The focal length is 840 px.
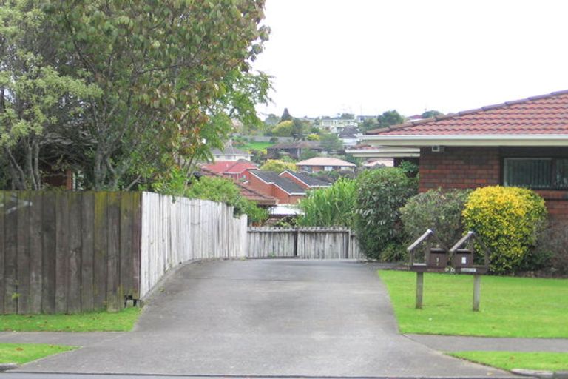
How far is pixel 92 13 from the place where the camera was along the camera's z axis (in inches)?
503

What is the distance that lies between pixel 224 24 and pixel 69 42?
2.44 metres

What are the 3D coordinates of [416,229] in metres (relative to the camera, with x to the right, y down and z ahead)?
(2.80, 0.85, 17.75)

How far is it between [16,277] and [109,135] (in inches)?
114

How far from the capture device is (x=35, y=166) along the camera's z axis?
14062 mm

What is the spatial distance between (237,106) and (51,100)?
1168cm

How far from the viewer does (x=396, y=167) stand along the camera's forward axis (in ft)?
76.3

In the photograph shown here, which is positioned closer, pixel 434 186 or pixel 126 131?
pixel 126 131

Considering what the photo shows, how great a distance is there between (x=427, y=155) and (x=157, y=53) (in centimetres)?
805

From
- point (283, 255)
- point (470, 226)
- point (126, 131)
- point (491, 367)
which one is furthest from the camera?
point (283, 255)

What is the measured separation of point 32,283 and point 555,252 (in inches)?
407

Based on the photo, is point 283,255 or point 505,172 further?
point 283,255

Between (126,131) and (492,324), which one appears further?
(126,131)

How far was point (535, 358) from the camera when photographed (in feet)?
30.9

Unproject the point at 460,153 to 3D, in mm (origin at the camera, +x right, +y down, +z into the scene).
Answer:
(3973, -808, 18875)

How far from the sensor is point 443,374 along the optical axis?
885 centimetres

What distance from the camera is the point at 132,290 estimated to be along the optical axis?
12.8 m

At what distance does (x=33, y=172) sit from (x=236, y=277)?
14.9ft

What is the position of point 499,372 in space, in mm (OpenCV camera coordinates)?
(2298, 1951, 8930)

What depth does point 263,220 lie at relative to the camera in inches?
1715

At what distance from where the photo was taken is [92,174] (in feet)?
54.0

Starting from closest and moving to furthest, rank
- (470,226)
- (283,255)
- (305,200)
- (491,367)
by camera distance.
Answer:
(491,367), (470,226), (283,255), (305,200)

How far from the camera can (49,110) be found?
13.0m
